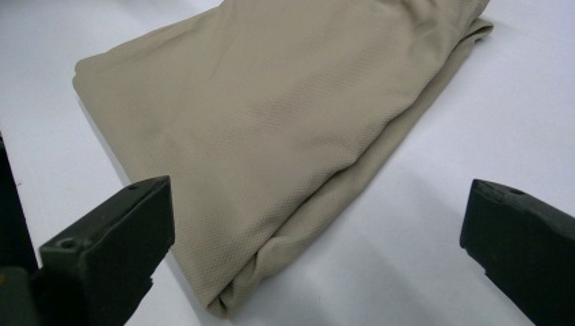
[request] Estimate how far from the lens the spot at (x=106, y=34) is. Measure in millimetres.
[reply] It's about 243 mm away.
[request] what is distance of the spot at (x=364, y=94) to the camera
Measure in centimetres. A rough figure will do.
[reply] Approximately 16 cm.
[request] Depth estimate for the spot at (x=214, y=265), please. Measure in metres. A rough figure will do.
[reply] Roughly 0.12 m from the viewpoint.
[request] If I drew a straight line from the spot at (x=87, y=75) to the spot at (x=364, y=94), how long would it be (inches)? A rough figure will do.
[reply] It's about 7 in.
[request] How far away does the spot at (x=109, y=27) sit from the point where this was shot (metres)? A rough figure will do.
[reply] I'd estimate 0.25 m.
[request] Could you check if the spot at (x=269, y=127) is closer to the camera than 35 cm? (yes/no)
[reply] yes
